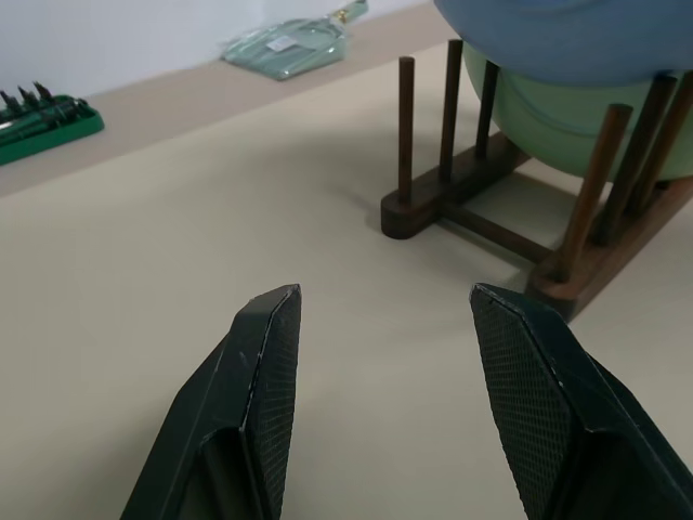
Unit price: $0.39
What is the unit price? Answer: The unit price is $0.39.
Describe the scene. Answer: Two dark gripper fingers reach over a pale tabletop. A wooden rack holding blue and green dishes stands at the upper right. A clear plastic package and a green tray of small dark items sit toward the back.
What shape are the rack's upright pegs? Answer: Thin, straight rods
Looking from the camera, how much further away is pixel (96, 98) than the green plate at (563, 125)? Answer: 23.1 cm
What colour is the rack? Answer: Dark brown
